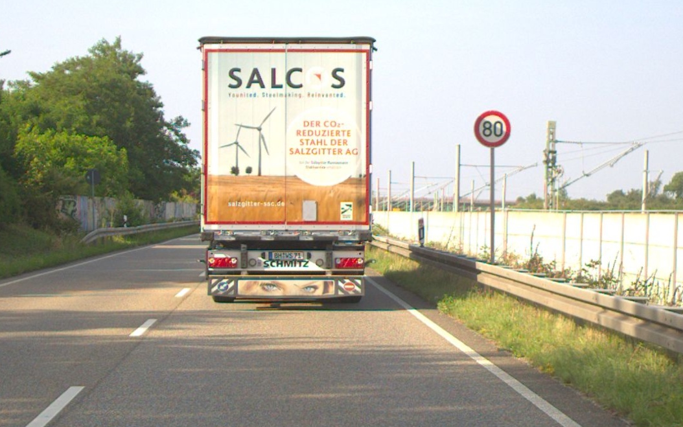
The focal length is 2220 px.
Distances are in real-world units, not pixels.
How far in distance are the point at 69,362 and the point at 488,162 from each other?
45.4 feet

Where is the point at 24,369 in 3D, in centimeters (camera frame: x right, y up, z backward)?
(-305, -149, -2127)

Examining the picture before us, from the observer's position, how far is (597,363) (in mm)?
20082

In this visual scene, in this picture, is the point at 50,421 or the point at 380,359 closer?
the point at 50,421

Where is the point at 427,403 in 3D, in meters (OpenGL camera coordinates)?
(0.69, -1.52, -17.89)

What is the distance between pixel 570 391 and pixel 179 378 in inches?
142

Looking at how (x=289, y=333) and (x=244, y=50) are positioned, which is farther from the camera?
(x=244, y=50)

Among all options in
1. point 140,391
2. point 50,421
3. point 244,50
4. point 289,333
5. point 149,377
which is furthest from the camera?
point 244,50

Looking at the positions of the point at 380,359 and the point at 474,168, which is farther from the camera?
the point at 474,168

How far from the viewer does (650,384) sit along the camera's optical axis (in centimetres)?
1768

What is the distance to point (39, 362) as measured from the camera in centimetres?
2234

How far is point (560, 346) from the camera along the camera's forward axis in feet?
79.2

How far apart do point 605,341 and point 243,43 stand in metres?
10.4

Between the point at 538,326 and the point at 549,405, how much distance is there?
10216mm

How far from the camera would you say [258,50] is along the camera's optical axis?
32.1m

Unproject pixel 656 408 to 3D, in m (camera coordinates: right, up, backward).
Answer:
(2.28, -1.41, -16.16)

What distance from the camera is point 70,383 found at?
19307 millimetres

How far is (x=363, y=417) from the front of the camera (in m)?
16.5

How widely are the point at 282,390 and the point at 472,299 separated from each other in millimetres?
16728

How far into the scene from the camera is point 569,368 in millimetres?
20622

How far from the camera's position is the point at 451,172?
3227 cm

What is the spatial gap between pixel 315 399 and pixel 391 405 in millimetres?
853

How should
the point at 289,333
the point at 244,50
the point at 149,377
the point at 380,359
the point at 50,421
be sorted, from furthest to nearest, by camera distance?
the point at 244,50, the point at 289,333, the point at 380,359, the point at 149,377, the point at 50,421
